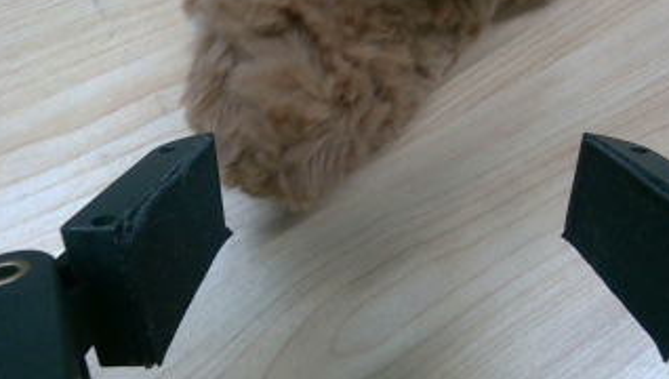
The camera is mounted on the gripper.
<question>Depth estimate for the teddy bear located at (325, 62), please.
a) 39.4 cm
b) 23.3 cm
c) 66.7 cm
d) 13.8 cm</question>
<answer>d) 13.8 cm</answer>
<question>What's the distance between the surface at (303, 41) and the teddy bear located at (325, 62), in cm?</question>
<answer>0.9 cm.</answer>
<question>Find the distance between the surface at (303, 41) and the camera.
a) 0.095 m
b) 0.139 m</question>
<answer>b) 0.139 m</answer>
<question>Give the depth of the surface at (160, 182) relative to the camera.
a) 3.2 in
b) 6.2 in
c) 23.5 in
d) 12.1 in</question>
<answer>a) 3.2 in</answer>
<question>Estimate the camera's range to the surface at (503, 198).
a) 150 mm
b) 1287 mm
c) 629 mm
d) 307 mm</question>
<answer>a) 150 mm</answer>
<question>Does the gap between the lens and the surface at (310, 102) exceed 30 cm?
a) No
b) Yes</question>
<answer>a) No</answer>
